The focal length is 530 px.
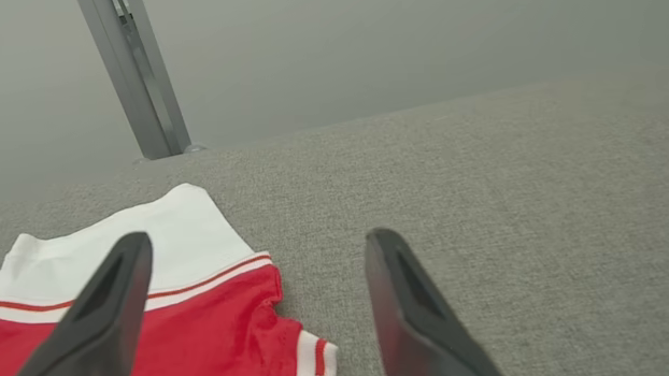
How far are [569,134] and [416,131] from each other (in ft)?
0.29

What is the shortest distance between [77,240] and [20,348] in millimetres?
83

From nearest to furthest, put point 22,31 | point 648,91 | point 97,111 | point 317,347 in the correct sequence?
point 317,347 → point 648,91 → point 22,31 → point 97,111

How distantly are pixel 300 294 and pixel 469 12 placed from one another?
49.7 centimetres

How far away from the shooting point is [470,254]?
23.8 cm

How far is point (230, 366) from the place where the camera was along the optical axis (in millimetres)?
191

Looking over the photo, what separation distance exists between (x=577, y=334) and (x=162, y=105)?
0.58 m

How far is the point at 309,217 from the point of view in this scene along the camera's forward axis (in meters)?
0.28

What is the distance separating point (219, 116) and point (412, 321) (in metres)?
0.62

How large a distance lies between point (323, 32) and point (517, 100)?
0.31 meters

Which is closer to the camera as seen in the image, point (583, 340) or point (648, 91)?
point (583, 340)

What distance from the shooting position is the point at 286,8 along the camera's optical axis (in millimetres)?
613

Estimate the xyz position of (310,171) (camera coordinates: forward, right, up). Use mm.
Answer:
(329, -16, 10)

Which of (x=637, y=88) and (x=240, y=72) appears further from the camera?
(x=240, y=72)

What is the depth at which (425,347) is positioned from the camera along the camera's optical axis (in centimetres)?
8.3

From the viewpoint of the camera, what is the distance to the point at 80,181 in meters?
0.39

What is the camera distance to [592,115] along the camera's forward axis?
0.34 metres

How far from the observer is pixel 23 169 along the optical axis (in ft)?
2.25

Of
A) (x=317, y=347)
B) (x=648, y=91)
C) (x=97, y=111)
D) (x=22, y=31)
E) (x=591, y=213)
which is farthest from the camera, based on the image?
(x=97, y=111)

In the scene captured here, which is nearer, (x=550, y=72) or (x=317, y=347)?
(x=317, y=347)

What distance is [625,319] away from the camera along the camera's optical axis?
202 millimetres

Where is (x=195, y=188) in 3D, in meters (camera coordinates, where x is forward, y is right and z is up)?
(0.321, -0.086, 0.000)

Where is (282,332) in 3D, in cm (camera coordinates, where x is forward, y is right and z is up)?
(19.4, -1.9, -5.3)
